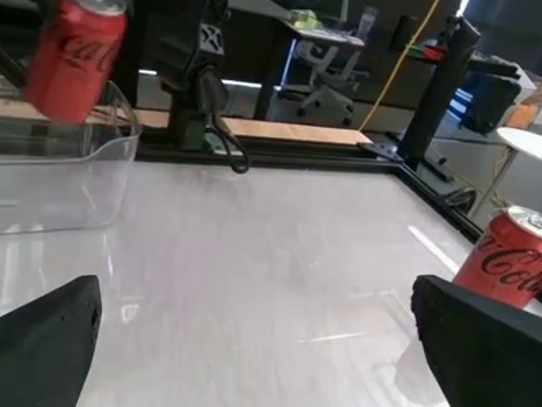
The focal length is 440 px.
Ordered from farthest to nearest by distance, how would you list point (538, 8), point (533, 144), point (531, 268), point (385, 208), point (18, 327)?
point (538, 8) > point (533, 144) > point (385, 208) > point (531, 268) > point (18, 327)

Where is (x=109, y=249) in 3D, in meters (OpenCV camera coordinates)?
(-0.161, 0.046, 0.424)

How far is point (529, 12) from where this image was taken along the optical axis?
4.459 meters

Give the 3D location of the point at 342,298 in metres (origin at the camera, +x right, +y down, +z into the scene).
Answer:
(0.072, 0.098, 0.464)

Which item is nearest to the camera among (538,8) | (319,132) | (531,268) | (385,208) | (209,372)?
(209,372)

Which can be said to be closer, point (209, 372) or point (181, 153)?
point (209, 372)

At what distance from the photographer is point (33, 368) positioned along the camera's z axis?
0.232 feet

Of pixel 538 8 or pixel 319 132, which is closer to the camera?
pixel 319 132

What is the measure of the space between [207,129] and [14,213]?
0.982 ft

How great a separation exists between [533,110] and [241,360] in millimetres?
5419

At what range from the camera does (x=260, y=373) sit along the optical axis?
0.354 metres

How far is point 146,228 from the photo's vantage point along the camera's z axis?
47.1cm

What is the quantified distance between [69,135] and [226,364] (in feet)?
1.144

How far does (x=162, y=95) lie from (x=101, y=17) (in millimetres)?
680

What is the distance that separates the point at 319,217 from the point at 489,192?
7.435 ft

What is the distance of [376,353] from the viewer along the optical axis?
1.350ft

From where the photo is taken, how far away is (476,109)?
4.387 m

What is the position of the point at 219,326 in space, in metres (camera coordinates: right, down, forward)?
(-0.046, 0.107, 0.383)

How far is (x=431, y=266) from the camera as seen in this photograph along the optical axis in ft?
1.854

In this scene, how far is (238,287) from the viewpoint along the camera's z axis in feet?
1.417

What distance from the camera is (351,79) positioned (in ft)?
11.975

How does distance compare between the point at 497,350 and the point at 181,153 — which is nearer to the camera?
the point at 497,350
